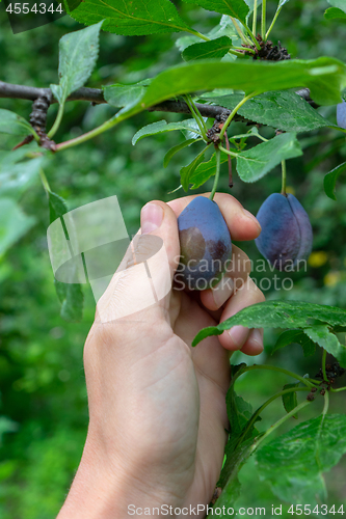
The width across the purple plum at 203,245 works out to 2.5 cm.
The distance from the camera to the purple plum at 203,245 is 29.5 cm.
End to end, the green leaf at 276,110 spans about 5.8 cm.
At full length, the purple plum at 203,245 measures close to 4.6 cm.
